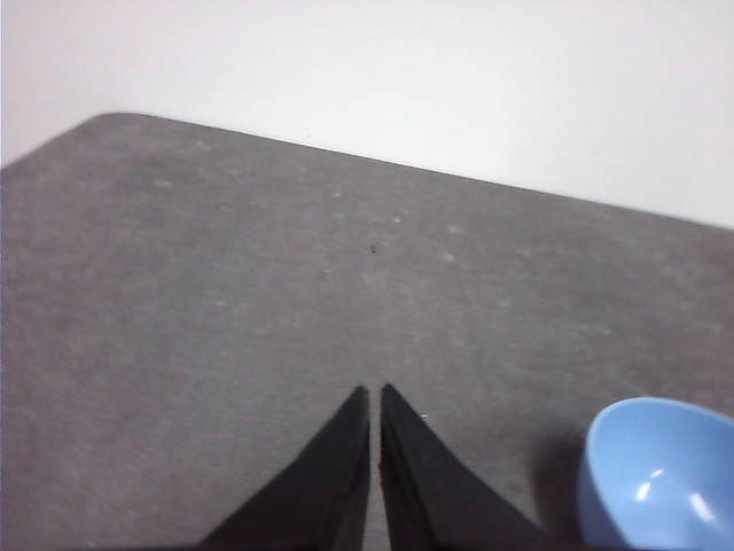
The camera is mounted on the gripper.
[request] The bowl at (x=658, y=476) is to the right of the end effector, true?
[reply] Yes.
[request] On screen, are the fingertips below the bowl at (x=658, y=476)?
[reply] No.
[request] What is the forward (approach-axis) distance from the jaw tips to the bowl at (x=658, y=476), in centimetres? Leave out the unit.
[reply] 12.7
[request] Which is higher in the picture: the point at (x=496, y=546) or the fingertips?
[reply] The fingertips.
